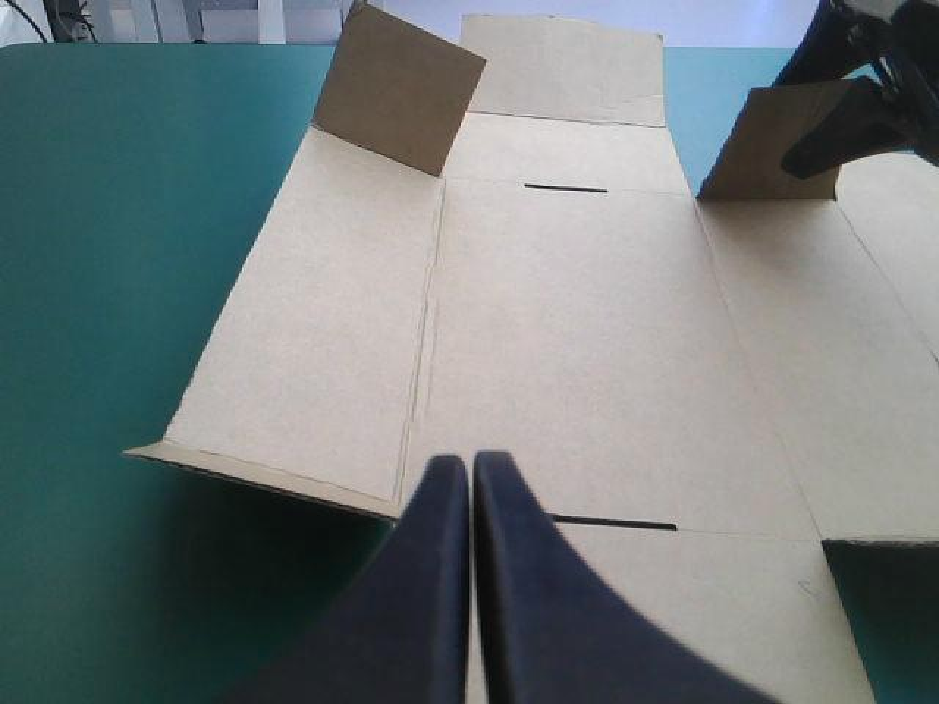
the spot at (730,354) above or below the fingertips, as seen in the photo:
above
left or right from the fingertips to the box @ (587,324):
right
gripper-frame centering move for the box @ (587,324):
7.1 centimeters right and 7.8 centimeters down
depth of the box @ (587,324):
41.1 centimeters
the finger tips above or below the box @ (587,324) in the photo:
below
